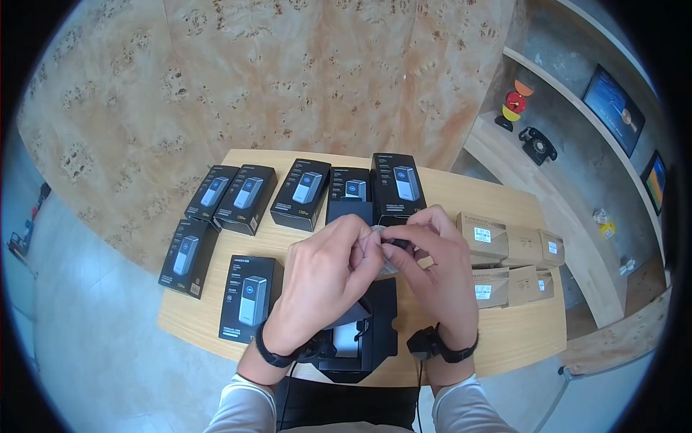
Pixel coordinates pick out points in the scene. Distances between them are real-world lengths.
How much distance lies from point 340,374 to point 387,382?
3.64 inches

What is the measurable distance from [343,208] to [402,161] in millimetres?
179

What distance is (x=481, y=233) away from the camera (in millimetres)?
422

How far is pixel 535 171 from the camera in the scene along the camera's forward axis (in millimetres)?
805

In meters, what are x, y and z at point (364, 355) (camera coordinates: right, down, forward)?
(0.042, 0.241, 0.342)

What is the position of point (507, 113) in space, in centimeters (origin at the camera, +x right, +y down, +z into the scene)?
(88.9, -57.5, 83.1)

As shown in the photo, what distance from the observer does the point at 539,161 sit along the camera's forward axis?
2.489ft

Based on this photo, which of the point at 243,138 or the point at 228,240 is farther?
the point at 243,138

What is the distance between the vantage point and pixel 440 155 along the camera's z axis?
4.298 feet

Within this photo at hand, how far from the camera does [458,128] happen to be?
1101mm

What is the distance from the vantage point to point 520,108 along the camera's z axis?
76.9 centimetres

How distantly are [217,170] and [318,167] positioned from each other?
298 millimetres

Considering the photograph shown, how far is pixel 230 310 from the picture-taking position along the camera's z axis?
37.0 cm

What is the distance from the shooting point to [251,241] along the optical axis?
1.665 feet

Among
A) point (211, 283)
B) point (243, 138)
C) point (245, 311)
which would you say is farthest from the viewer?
point (243, 138)

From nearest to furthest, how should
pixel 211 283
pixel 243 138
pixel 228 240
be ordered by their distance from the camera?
pixel 211 283, pixel 228 240, pixel 243 138

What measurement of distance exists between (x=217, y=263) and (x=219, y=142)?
0.654m

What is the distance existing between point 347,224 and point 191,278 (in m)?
0.415

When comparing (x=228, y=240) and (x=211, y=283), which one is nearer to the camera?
(x=211, y=283)

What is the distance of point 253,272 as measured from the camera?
1.363ft

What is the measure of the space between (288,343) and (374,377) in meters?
0.220

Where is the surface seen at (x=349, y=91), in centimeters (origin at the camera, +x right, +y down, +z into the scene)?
(4.5, -71.9, 108.7)
